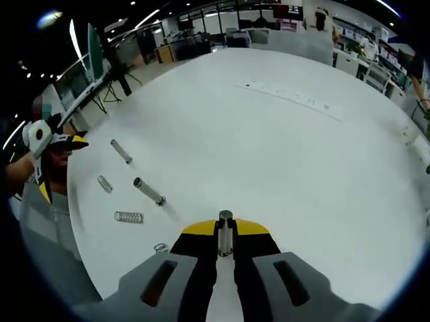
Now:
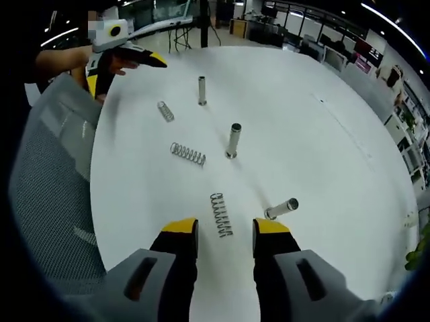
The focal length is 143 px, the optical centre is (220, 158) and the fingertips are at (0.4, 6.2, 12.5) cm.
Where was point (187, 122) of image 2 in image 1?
[123, 186]
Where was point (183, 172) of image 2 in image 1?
[132, 233]
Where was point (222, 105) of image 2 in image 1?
[145, 154]
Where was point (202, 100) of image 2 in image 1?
[128, 158]
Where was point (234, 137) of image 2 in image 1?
[144, 191]
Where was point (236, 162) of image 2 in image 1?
[168, 206]
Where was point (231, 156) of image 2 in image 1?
[161, 203]
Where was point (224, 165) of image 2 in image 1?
[158, 214]
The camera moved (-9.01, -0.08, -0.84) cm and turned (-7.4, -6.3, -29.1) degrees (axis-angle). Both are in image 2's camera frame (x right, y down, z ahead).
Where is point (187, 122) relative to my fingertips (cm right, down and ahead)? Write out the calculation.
Match in image 1: (123, 186)
Lens distortion: too large to triangulate
Depth by eye ≈ 23.0 cm
Right of the camera ≈ -5.6 cm
Down from the camera ≈ -6.1 cm
From the fingertips = (right, down, depth) − fingertips = (-5.6, -6.1, 23.0) − (0.4, 6.2, 12.5) = (-6.0, -12.3, 10.5) cm
Would the fingertips close on that exact spot? no
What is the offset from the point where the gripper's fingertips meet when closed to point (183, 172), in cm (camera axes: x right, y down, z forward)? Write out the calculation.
Match in image 1: (132, 233)
Lens distortion: too large to triangulate
Depth by eye ≈ 18.1 cm
Right of the camera ≈ -4.8 cm
Down from the camera ≈ 1.9 cm
From the fingertips = (right, down, depth) − fingertips = (-4.8, 1.9, 18.1) − (0.4, 6.2, 12.5) = (-5.2, -4.3, 5.6) cm
Would the fingertips close on that exact spot? no
